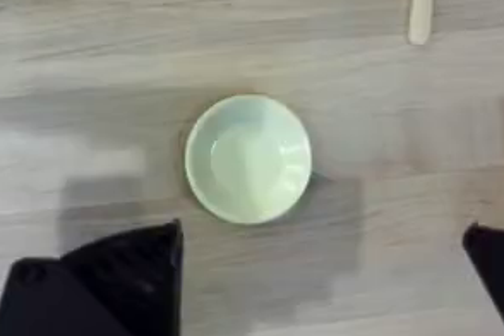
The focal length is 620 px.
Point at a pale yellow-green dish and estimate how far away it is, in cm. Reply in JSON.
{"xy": [249, 148], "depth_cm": 39.3}
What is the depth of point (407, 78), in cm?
40.8
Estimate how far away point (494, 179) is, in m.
0.419
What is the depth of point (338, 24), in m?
0.401
